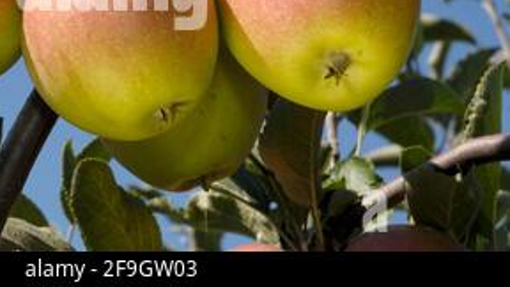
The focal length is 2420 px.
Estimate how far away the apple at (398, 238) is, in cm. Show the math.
Edges: (347, 246), (461, 246)
Physical size ≈ 4.4 cm
Size in the image = 461 - 347 = 114 px
Distance = focal length · physical size / size in the image = 2420 · 4.4 / 114 = 93.4 cm
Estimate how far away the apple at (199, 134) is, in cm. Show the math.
Edges: (142, 181), (259, 85)
Physical size ≈ 5.8 cm
Size in the image = √((259 - 142)² + (181 - 85)²) = 151 px
Distance = focal length · physical size / size in the image = 2420 · 5.8 / 151 = 93.0 cm
